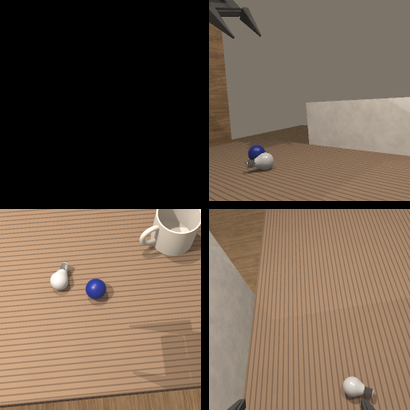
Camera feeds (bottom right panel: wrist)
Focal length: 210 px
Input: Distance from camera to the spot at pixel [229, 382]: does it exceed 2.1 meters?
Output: no
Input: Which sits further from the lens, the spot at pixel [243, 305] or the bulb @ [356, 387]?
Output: the spot at pixel [243, 305]
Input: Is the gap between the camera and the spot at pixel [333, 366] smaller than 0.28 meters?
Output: no
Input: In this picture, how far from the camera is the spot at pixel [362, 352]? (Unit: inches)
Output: 17.0 inches
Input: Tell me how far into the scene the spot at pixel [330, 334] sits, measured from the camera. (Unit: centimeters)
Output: 46.8 centimeters
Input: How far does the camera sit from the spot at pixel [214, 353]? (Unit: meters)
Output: 0.885 meters
